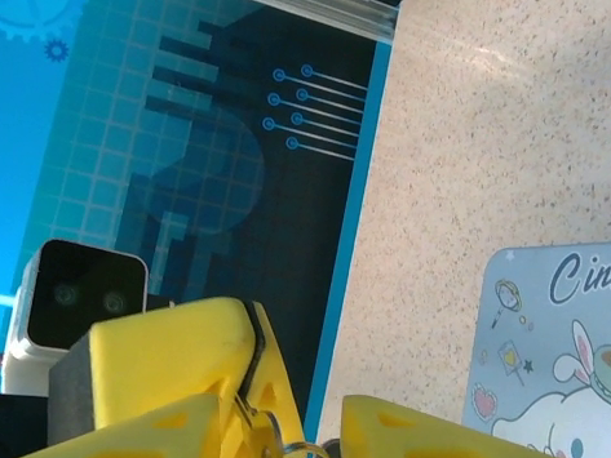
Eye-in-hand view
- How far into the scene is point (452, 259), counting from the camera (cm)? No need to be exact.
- Its depth is about 44 cm.
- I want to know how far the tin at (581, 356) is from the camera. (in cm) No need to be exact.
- The camera is 21 cm from the tin at (581, 356).
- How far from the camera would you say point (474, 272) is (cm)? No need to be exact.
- I'd say 41 cm.
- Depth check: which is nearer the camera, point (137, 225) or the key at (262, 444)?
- The key at (262, 444) sits closer.
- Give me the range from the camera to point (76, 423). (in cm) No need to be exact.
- Around 11 cm.
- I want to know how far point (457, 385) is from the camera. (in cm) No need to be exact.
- Approximately 40 cm.
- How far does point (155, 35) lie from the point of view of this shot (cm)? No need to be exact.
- Roughly 68 cm from the viewpoint.
